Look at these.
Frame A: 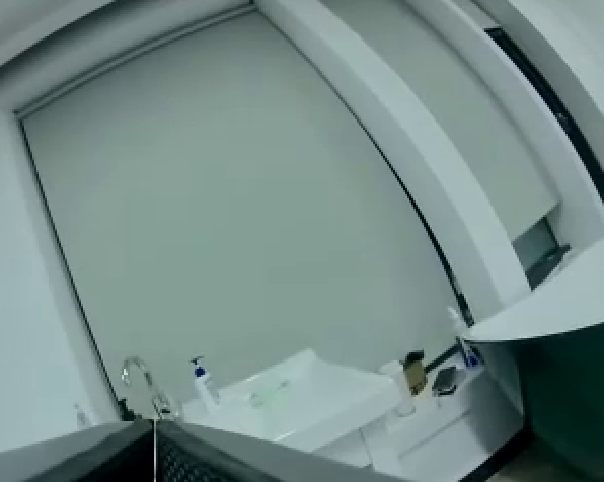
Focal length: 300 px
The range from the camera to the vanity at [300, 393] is 0.7 metres.
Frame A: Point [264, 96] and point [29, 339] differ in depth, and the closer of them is point [29, 339].
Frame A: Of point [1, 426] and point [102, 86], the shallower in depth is point [1, 426].
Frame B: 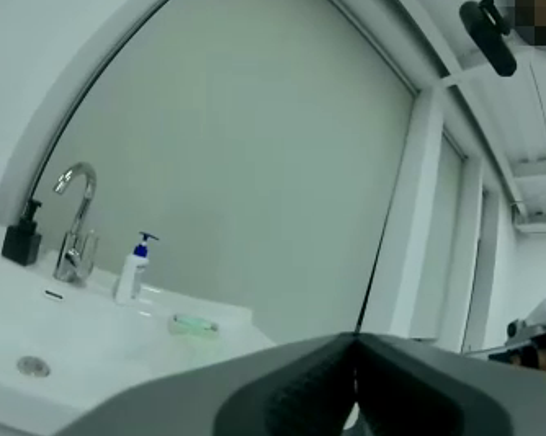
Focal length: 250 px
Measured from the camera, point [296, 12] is 1.1 metres away.
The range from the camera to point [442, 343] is 1.5 metres.
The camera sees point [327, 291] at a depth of 1.2 metres.
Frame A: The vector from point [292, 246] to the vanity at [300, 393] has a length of 0.6 metres.
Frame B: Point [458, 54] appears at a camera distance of 1.3 metres.
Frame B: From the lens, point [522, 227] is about 2.2 metres away.
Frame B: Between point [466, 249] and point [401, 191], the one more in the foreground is point [401, 191].
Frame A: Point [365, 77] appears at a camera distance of 1.4 metres.
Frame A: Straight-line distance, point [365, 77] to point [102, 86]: 1.3 metres.
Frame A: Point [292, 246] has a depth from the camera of 1.3 metres.
